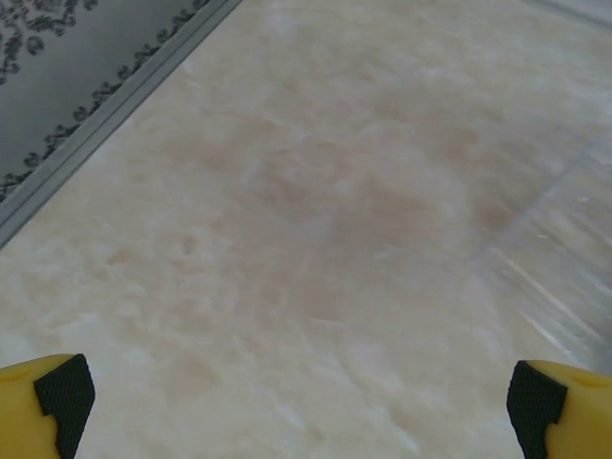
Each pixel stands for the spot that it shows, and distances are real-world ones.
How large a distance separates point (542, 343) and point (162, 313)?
244mm

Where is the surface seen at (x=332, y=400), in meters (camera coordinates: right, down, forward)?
(0.015, 0.102, 0.256)

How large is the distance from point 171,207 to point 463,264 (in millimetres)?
210

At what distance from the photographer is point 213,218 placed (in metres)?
0.304

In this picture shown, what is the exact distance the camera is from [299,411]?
25.2cm

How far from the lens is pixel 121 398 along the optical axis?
0.252m

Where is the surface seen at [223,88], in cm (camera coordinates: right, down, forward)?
(-6.9, -11.8, 35.6)

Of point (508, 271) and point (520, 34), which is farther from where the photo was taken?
point (520, 34)

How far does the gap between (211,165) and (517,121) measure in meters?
0.250

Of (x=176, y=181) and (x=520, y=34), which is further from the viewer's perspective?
(x=520, y=34)

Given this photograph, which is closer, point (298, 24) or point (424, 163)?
point (424, 163)

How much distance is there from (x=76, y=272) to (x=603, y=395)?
294mm

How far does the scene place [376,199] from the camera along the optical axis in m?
0.315

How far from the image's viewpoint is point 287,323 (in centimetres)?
27.4

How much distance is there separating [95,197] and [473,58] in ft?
1.104

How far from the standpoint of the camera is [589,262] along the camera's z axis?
11.77 inches

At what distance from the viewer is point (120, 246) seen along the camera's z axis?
0.960ft

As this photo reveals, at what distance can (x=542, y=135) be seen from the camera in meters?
0.344

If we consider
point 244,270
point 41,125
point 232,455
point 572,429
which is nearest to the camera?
point 572,429

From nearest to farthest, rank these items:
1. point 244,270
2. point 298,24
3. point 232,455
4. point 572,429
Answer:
point 572,429, point 232,455, point 244,270, point 298,24

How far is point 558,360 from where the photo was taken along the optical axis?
270 millimetres

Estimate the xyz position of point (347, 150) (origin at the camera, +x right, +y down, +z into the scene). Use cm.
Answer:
(3.2, -6.1, 33.2)

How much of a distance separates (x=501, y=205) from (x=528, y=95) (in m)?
0.115
